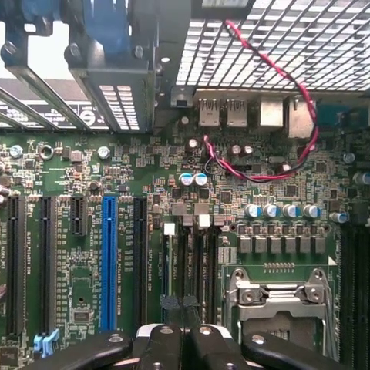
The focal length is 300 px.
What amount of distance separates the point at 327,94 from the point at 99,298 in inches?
7.65

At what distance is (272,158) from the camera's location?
216 mm

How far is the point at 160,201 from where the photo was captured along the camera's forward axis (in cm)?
20.8

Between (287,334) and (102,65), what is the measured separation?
209 millimetres

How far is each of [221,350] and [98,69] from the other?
93 millimetres

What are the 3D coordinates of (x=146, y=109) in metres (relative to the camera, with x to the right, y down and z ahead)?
(-0.019, -0.036, 0.147)

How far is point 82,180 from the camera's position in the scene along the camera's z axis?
20.2 cm

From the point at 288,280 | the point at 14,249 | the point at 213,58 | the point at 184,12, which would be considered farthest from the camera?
the point at 288,280

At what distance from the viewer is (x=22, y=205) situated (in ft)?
0.633

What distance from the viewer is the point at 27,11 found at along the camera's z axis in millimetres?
89

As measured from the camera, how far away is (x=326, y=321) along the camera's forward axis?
21.5 cm

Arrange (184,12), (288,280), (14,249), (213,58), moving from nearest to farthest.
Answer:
(184,12)
(213,58)
(14,249)
(288,280)

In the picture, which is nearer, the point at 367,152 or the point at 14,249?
the point at 14,249

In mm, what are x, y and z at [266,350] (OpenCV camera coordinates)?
(22, 45, 83)

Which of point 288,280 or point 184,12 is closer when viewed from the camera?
point 184,12

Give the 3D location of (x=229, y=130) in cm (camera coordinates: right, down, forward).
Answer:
(3.1, -3.7, 21.3)

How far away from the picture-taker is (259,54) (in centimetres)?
10.6

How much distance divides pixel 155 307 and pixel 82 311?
5.0cm

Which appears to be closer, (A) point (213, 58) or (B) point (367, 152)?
(A) point (213, 58)

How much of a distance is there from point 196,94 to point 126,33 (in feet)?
0.329

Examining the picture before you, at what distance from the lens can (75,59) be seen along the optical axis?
0.315 ft

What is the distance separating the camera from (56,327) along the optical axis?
198mm

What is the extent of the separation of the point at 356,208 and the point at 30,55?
21.6 centimetres
